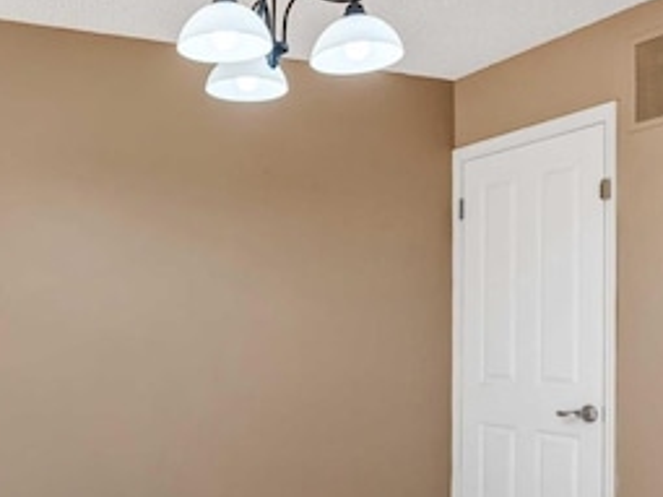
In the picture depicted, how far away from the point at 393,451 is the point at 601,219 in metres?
1.41

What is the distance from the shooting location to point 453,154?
14.7 feet

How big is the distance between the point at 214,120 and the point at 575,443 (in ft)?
6.89

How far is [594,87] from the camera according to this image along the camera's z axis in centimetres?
381

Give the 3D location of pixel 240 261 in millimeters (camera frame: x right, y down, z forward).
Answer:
(-423, 63, 3791)

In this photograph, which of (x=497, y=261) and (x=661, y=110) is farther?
(x=497, y=261)

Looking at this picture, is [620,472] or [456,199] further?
[456,199]

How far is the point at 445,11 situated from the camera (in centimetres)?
361

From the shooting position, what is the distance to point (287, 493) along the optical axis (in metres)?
3.79

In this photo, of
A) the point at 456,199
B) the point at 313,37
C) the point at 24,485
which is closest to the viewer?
the point at 24,485

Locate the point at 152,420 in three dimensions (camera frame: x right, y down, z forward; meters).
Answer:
(-0.78, 0.74, 3.48)

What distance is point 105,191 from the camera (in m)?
3.49

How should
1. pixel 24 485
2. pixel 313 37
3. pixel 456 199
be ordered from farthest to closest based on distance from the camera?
1. pixel 456 199
2. pixel 313 37
3. pixel 24 485

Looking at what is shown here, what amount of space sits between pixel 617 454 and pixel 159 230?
2092 mm

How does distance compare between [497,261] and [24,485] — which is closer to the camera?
[24,485]

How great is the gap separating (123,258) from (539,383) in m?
1.93

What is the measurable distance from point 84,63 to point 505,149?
6.49ft

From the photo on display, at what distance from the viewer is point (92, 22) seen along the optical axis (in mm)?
3440

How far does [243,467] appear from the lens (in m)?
3.69

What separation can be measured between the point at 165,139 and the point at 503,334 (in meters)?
1.82

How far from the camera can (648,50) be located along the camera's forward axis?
3.59m

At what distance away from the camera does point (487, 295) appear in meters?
4.22

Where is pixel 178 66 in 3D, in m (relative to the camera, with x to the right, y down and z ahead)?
(-0.69, -0.80, 3.74)
